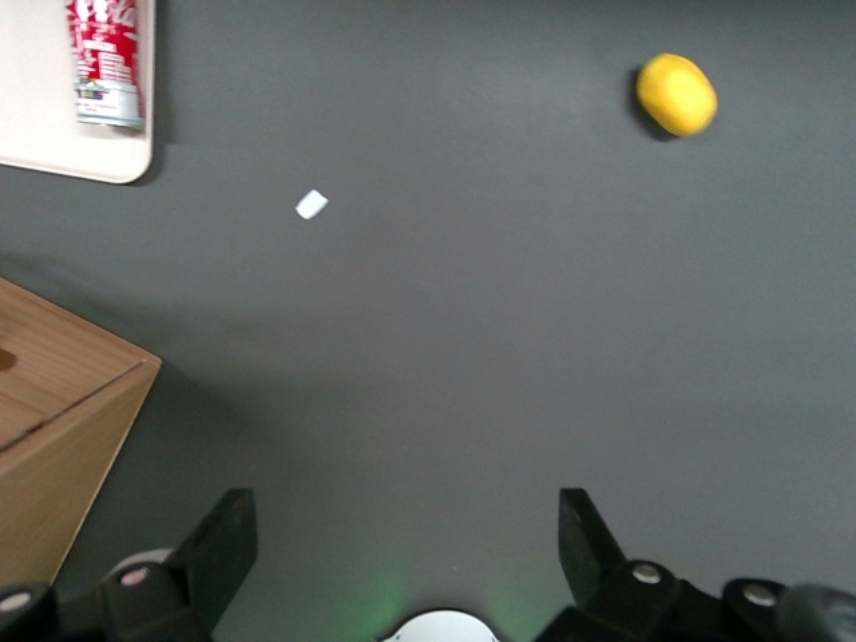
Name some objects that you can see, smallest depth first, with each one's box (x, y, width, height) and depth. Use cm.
red and white can: [66, 0, 78, 130], 45.4 cm
wooden box: [0, 280, 160, 306], 45.6 cm
yellow lemon: [637, 54, 81, 82], 47.9 cm
white tray: [0, 0, 156, 183], 49.7 cm
white eraser: [296, 190, 33, 29], 52.6 cm

